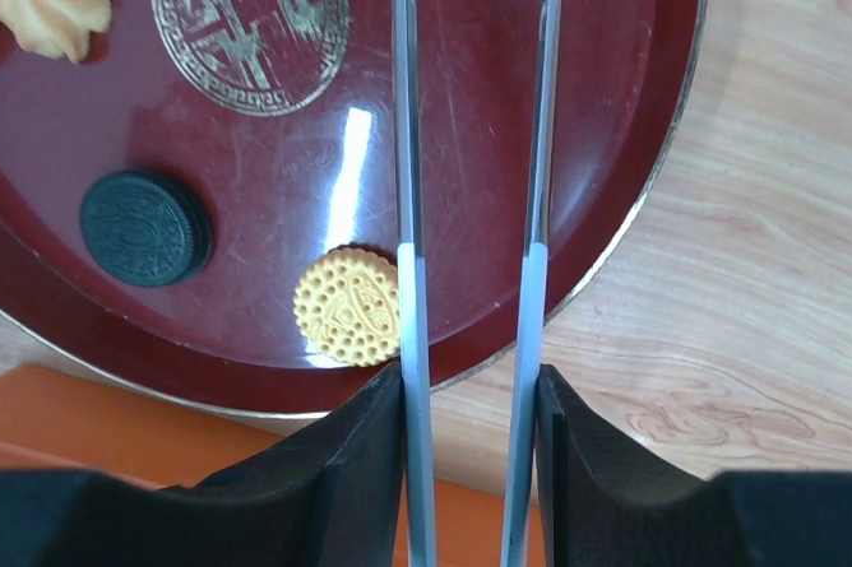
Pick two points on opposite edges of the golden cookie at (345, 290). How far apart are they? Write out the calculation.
Actual size ~ 4.9 cm
Opposite edges: (344, 247), (348, 364)
Apparent size = sqrt((348 - 344)**2 + (364 - 247)**2) = 117 px
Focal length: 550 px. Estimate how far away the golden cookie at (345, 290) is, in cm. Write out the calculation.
Distance from the camera = focal length * actual size / apparent size = 550 * 4.9 / 117 = 23.0 cm
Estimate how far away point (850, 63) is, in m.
0.19
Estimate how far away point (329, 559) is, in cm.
7.3
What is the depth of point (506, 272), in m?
0.22
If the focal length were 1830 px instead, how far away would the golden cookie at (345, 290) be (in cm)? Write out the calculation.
Distance from the camera = focal length * actual size / apparent size = 1830 * 4.9 / 117 = 76.6 cm
